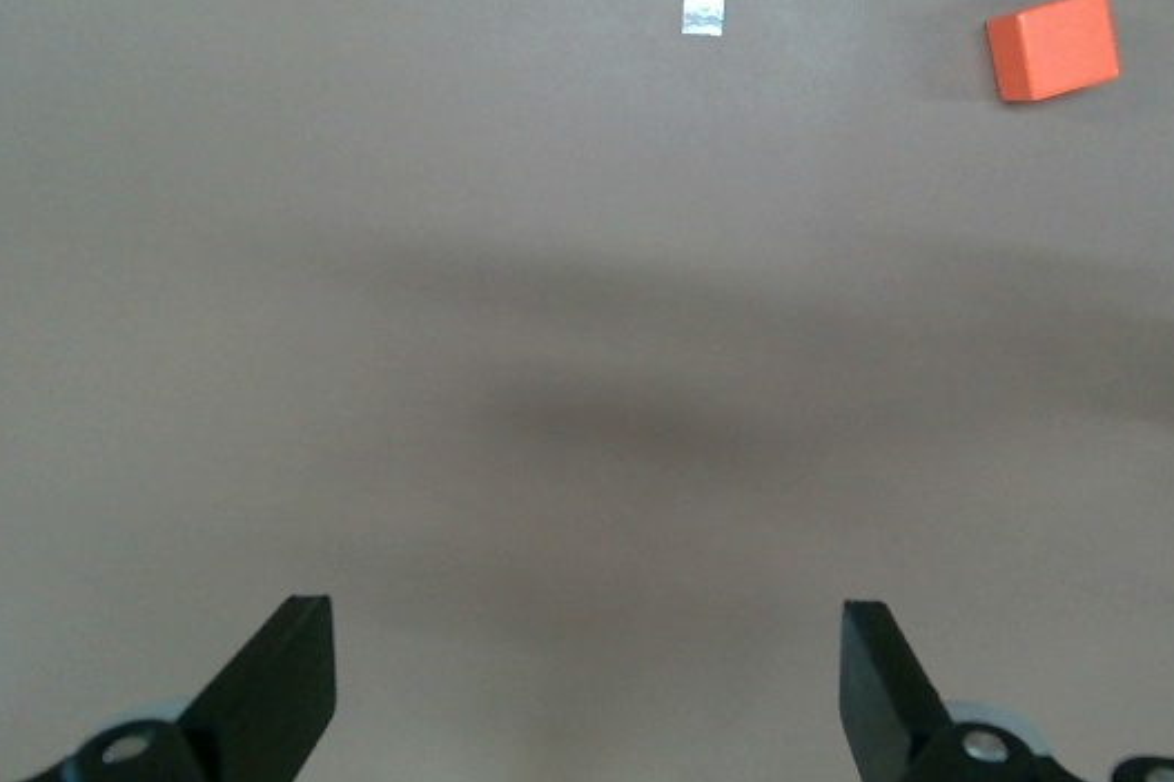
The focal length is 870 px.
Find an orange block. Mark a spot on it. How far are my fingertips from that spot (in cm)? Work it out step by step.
Where the fingertips would meet: pixel (589, 619), depth ≈ 16.4 cm
Orange block: pixel (1054, 47), depth ≈ 46.4 cm
Ahead = object depth − fingertip depth = 46.4 − 16.4 = 30.0 cm
Right of the fingertips ≈ 23.2 cm
Down from the fingertips ≈ -19.5 cm
Distance = √(ahead² + right² + down²) = √(30.0² + 23.2² + (-19.5)²) = 42.6 cm
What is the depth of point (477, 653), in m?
0.608
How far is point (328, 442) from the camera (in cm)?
57.5
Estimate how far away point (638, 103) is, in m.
0.523
